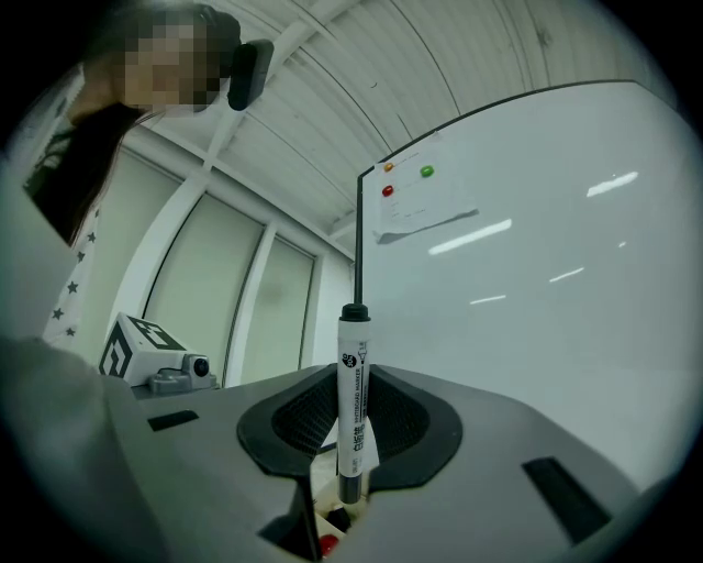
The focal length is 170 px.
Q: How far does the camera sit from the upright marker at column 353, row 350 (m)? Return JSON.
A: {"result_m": 0.08}
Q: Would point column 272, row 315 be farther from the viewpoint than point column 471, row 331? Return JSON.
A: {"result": true}
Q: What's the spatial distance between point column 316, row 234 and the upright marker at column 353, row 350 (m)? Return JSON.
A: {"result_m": 2.26}
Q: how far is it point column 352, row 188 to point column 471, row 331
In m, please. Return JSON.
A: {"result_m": 1.85}
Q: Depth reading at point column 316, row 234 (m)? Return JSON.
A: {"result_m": 2.19}
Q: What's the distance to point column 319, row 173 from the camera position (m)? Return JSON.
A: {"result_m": 1.53}
